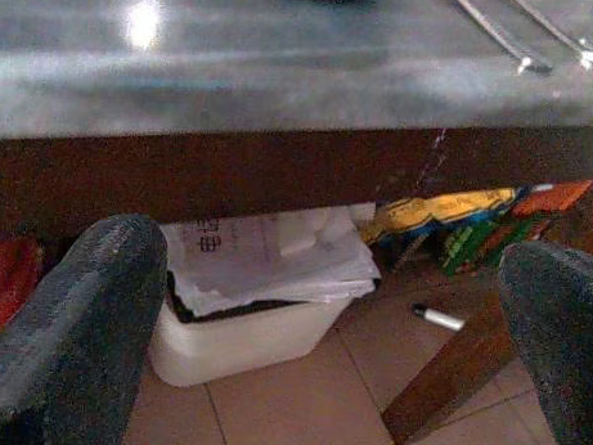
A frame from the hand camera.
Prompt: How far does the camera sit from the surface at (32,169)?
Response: 15.2 cm, roughly.

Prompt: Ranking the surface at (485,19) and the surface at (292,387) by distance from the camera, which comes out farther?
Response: The surface at (292,387) is further away.

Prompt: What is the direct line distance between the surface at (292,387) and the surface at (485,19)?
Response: It's about 72.5 cm.

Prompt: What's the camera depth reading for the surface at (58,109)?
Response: Looks like 12.3 cm.

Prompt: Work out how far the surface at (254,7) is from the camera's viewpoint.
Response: 17.9 cm from the camera.

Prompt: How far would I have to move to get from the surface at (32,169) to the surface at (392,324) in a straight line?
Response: My estimate is 95.6 cm.

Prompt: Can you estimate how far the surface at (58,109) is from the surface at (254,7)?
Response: Looks like 8.5 cm.

